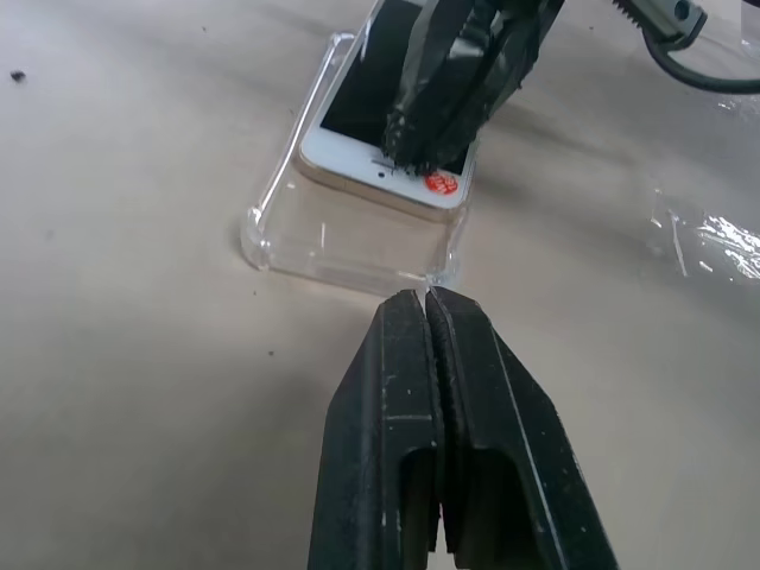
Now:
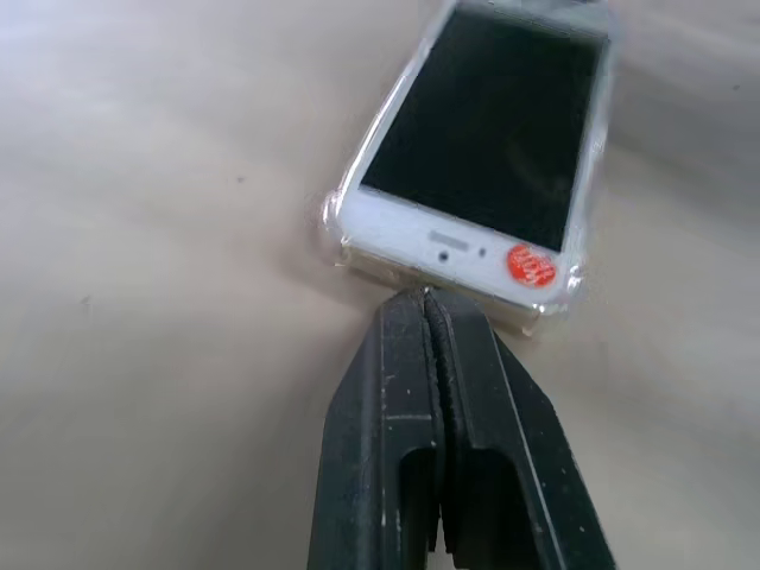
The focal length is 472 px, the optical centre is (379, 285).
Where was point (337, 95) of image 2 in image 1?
out of view
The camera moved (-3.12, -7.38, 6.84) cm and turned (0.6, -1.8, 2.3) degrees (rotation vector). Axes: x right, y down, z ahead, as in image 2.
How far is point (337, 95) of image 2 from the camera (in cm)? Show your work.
Same point in image 1: out of view, so can't triangulate
Depth by eye ≈ 14.7 cm
